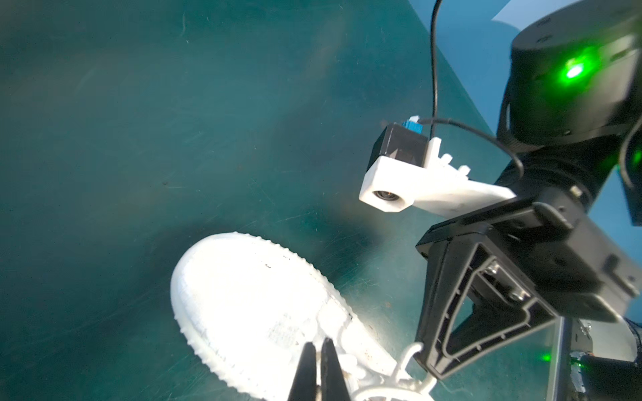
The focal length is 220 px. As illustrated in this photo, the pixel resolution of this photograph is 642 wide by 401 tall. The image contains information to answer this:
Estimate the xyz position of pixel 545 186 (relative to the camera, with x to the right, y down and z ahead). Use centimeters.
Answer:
(14.3, -1.9, 14.0)

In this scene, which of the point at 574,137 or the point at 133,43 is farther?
the point at 133,43

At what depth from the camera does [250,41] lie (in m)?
0.24

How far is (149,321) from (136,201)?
77 mm

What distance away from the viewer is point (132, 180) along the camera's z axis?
0.16 m

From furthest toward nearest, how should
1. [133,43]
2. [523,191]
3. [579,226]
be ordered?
[133,43] → [523,191] → [579,226]

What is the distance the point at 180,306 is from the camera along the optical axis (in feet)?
0.43

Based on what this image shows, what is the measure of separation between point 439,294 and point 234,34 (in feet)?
0.96

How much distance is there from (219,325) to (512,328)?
0.17 meters

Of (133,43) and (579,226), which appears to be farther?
(133,43)

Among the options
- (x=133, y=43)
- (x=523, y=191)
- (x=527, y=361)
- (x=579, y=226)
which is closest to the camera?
(x=579, y=226)

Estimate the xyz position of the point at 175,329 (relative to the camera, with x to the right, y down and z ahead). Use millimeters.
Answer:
(-94, 69, 150)

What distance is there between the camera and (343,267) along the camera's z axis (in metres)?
0.22

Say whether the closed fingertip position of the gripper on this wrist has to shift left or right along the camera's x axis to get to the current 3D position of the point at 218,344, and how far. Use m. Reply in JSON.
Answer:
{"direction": "left", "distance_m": 0.057}

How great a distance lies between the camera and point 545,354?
0.35 metres

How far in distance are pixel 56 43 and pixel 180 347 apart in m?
0.22

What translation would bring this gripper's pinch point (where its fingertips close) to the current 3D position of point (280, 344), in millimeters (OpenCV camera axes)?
(-23, 26, 54)

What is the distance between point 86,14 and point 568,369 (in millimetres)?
710

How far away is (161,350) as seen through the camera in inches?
5.66

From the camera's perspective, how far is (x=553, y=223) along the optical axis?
0.395 feet

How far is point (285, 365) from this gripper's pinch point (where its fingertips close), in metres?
0.07

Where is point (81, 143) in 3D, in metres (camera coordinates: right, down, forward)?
(-0.158, -0.048, 0.151)

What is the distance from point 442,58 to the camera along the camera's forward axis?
465 millimetres

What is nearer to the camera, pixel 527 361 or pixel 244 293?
pixel 244 293

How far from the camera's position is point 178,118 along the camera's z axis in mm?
185

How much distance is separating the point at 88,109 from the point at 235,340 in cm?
18.2

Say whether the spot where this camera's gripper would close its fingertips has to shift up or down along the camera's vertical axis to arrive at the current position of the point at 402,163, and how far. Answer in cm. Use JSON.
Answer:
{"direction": "up", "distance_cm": 8.4}
